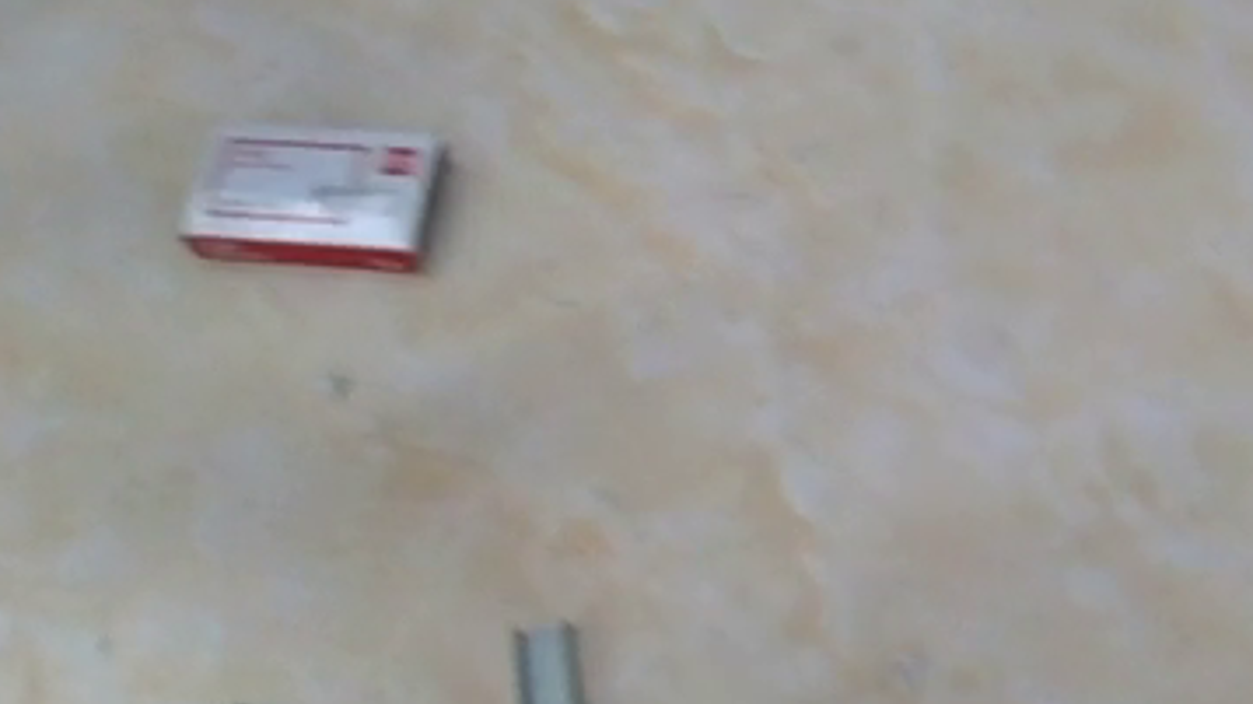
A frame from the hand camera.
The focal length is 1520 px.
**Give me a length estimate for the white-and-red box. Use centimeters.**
7.0 cm.

